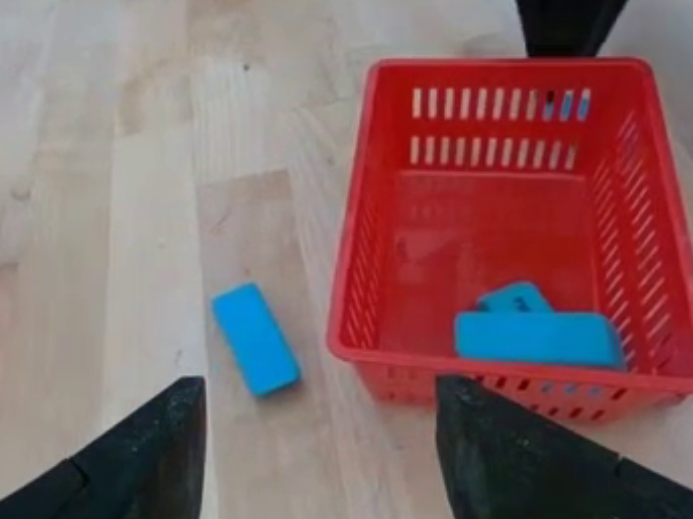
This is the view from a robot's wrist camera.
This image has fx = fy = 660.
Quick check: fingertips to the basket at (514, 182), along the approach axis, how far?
Looks like 0.211 meters.
